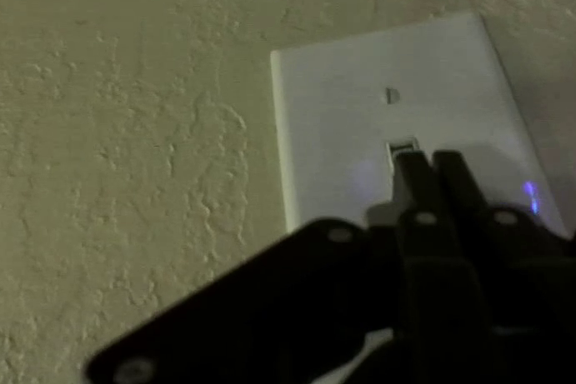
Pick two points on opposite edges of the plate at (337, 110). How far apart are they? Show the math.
True size ≈ 8.2 cm
Edge pixels: (278, 147), (524, 120)
Size in the image = sqrt((524 - 278)^2 + (147 - 120)^2) = 247 px
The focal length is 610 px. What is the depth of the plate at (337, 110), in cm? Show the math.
Depth = focal length * true size / size in the image = 610 * 8.2 / 247 = 20.3 cm
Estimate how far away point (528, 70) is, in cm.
21.2
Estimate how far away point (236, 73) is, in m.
0.233
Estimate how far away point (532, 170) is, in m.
0.188
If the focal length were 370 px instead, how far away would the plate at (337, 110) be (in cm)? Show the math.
Depth = focal length * true size / size in the image = 370 * 8.2 / 247 = 12.3 cm
